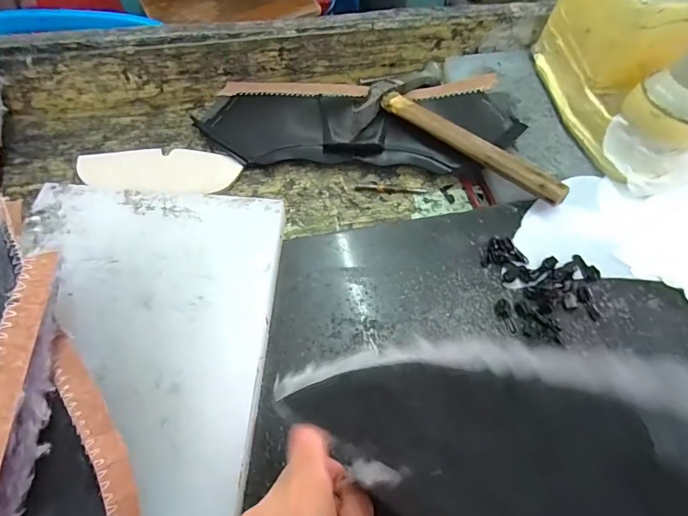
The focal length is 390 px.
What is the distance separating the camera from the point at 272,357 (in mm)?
296

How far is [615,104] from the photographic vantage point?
38.8 cm

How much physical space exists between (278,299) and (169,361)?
0.298 feet

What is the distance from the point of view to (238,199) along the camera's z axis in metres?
0.327

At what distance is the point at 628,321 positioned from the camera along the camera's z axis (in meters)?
0.320

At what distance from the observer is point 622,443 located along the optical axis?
0.110 meters

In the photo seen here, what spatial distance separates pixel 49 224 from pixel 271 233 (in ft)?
0.564

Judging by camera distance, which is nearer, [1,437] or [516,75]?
[1,437]

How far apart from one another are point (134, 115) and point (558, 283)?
46.5 cm

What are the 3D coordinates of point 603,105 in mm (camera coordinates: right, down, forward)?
(250, -147, 380)

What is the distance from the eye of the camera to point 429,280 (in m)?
0.331

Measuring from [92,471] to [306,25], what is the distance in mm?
422

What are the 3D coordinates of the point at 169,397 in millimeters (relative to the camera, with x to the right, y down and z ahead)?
(-112, 90, 254)

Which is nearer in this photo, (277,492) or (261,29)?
(277,492)

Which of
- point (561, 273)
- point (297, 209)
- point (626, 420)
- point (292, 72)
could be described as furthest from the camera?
point (292, 72)

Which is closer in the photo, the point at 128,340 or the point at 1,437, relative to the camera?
the point at 1,437

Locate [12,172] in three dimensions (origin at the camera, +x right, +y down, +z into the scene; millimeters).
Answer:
(-333, -86, 397)

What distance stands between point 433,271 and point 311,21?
29.5 cm

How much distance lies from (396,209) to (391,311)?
0.122 m

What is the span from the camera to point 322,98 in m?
0.445

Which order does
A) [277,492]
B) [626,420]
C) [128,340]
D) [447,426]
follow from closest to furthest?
1. [626,420]
2. [447,426]
3. [277,492]
4. [128,340]

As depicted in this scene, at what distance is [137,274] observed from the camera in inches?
11.53

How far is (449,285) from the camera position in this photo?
12.95 inches
